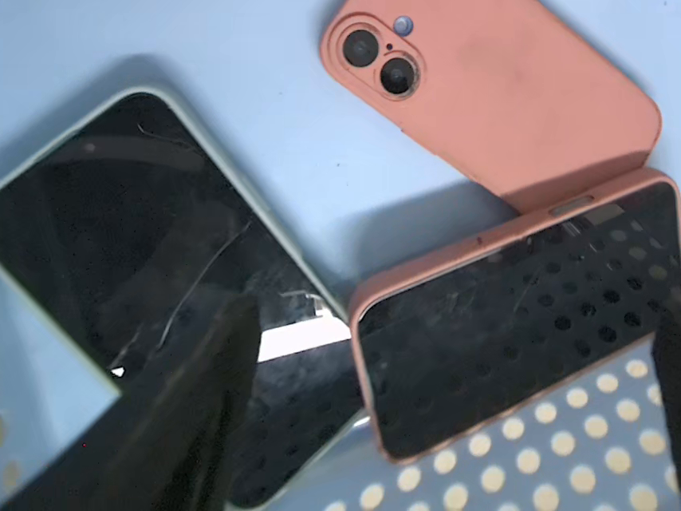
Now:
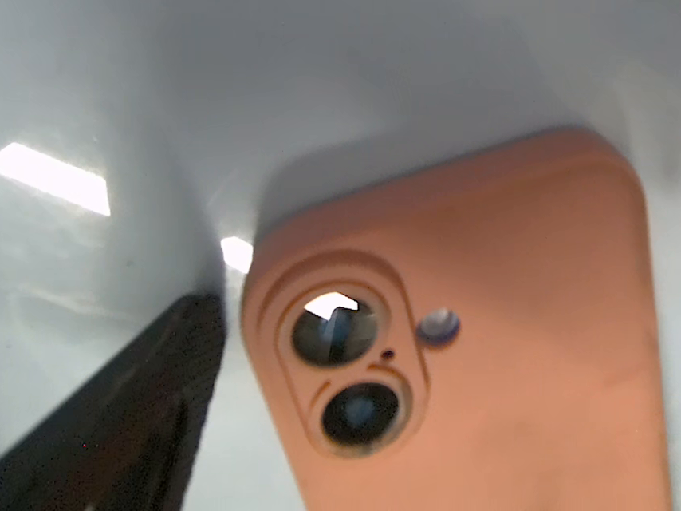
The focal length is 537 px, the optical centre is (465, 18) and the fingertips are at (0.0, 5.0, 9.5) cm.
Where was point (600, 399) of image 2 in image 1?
[501, 9]
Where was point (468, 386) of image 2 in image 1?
[434, 39]
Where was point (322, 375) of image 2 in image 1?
[369, 67]
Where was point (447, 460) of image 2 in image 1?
[452, 75]
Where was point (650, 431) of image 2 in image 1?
[537, 8]
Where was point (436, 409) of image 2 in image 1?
[428, 57]
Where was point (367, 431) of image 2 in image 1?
[406, 82]
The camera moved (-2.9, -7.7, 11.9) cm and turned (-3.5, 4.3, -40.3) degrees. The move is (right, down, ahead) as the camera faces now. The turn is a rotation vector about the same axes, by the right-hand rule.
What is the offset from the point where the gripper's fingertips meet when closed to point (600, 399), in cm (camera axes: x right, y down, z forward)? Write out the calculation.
Match in image 1: (501, 9)
Lens distortion: small
Corrected for the turn = (501, 9) rotated by (3.5, -4.3, 40.3) degrees = (472, -9)
Disparity in y = -9 - 399 = -408 px
Pixels from centre = -9 - 18 = -27 px
Depth = (focal length * move down - pixels from centre * move ahead) / disparity = (537 * (-7.7) - (-27) * 11.9) / (-408) = (-4134.9 - (-321.3)) / (-408) = -3813.6 / (-408) = 9.3 cm
Right of the camera: about 2.4 cm
Down from the camera: about 6.2 cm
From the fingertips = (right, down, depth) - fingertips = (2.4, 6.2, 9.3) - (0.0, 5.0, 9.5) = (2.4, 1.2, -0.2) cm
Between the fingers? maybe
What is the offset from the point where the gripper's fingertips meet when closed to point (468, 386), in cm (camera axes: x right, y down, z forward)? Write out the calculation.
Match in image 1: (434, 39)
Lens distortion: small
Corrected for the turn = (434, 39) rotated by (3.5, -4.3, 40.3) degrees = (401, -30)
Disparity in y = -30 - 386 = -416 px
Pixels from centre = -30 - 18 = -48 px
Depth = (focal length * move down - pixels from centre * move ahead) / disparity = (537 * (-7.7) - (-48) * 11.9) / (-416) = (-4134.9 - (-571.2)) / (-416) = -3563.7 / (-416) = 8.6 cm
Right of the camera: about 0.1 cm
Down from the camera: about 5.5 cm
From the fingertips = (right, down, depth) - fingertips = (0.1, 5.5, 8.6) - (0.0, 5.0, 9.5) = (0.1, 0.5, -0.9) cm
Between the fingers? yes
